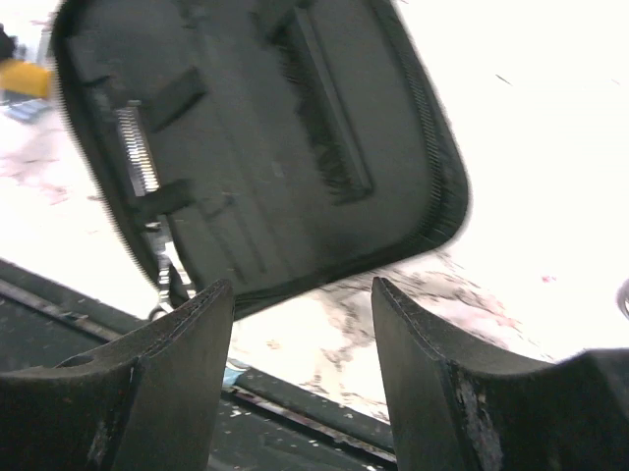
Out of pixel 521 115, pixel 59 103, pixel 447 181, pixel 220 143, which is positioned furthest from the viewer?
pixel 59 103

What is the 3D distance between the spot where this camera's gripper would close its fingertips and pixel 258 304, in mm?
82

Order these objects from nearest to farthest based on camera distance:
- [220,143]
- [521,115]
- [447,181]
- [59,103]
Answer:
1. [447,181]
2. [521,115]
3. [220,143]
4. [59,103]

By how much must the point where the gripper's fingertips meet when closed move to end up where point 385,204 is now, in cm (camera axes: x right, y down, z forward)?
(3.7, -3.5, 2.5)

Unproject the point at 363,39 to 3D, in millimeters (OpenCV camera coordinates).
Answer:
(20, -85, 164)

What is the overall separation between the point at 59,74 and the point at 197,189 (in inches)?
4.36

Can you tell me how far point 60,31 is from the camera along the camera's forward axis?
0.23 meters

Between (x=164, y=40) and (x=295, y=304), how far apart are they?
0.543 ft

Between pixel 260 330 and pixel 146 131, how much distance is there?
0.448ft

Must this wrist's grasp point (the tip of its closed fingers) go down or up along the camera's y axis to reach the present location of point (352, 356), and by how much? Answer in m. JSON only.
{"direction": "down", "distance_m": 0.047}

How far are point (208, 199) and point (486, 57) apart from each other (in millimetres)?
162

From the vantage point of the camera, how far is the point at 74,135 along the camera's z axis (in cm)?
23.1

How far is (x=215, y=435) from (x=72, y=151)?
0.674 feet

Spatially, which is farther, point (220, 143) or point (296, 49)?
point (220, 143)

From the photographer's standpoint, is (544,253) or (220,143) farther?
(220,143)

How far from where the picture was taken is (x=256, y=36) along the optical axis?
19.5 cm

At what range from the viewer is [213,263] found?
23.0cm

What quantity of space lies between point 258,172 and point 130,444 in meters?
0.16

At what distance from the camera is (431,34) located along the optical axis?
0.18m

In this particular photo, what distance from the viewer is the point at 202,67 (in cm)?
20.8

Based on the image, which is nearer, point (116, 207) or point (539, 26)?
point (539, 26)

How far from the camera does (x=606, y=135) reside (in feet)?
0.56

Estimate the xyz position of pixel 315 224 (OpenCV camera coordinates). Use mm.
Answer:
(-1, -7, 200)

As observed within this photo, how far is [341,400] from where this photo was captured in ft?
0.73

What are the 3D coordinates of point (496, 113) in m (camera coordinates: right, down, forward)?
(0.085, -0.059, 0.181)

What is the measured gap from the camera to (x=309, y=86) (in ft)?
0.60

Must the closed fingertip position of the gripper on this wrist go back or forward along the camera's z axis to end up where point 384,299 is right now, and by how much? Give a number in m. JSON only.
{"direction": "back", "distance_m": 0.031}
